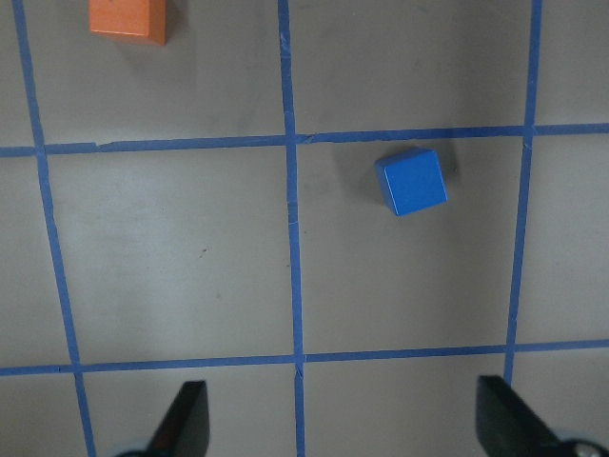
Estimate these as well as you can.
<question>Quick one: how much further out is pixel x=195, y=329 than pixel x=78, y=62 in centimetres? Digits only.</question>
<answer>6.7</answer>
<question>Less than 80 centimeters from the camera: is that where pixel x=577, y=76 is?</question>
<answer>Yes</answer>
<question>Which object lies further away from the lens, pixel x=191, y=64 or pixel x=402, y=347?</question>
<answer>pixel x=402, y=347</answer>
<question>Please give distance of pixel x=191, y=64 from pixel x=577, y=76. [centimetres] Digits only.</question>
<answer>37.4</answer>
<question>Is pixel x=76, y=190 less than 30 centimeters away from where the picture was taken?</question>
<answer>No</answer>
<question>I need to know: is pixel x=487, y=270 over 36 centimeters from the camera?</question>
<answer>Yes</answer>
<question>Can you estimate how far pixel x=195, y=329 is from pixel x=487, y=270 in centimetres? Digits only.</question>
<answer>32.3</answer>
